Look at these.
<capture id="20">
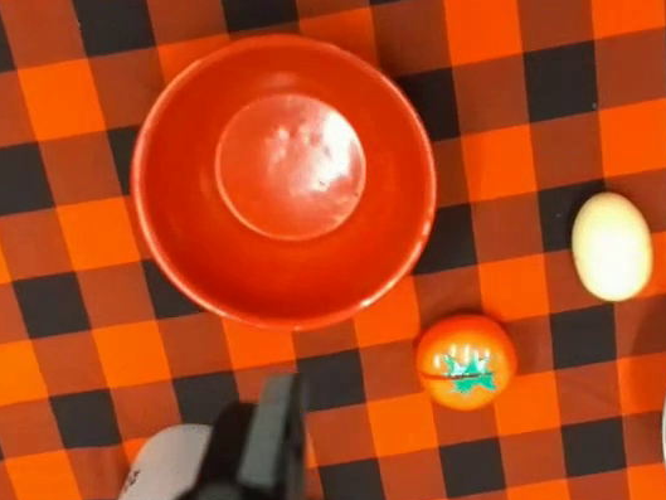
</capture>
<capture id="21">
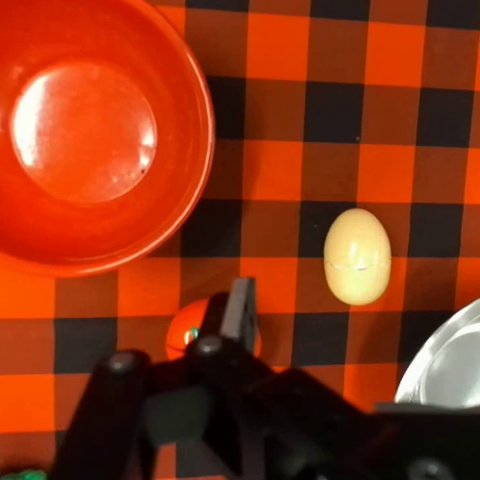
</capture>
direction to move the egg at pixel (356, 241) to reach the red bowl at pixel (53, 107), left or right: left
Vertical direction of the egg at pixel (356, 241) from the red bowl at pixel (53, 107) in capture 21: down
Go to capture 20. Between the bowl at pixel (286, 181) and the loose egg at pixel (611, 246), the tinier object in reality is the loose egg.
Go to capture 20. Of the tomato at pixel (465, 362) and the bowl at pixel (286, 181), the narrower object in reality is the tomato.
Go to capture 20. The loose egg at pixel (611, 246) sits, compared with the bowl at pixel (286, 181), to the right in the photo.
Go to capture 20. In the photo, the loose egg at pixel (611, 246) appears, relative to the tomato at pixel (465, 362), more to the right.
